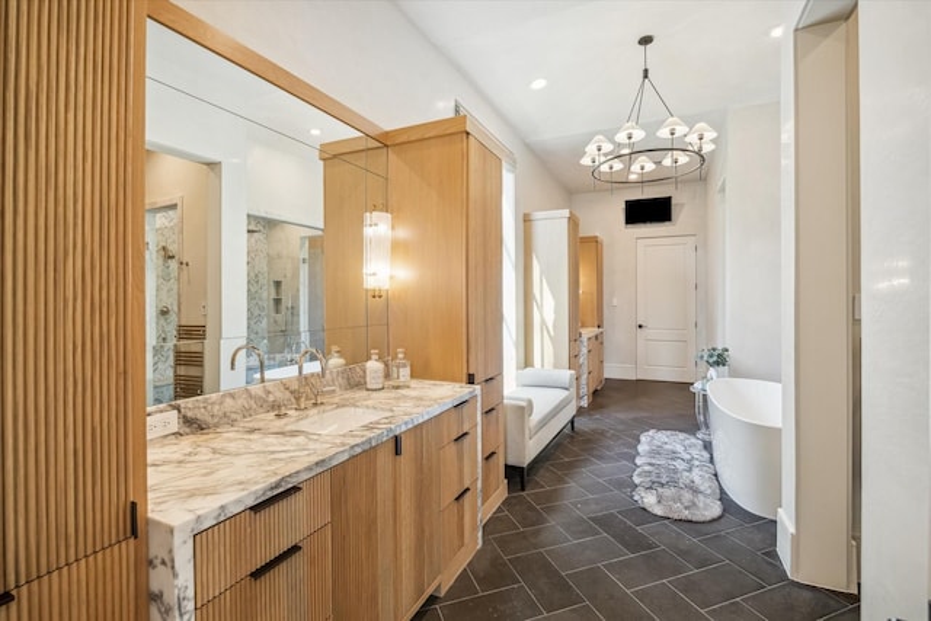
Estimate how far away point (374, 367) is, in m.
2.27
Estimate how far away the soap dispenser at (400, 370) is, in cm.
234.8
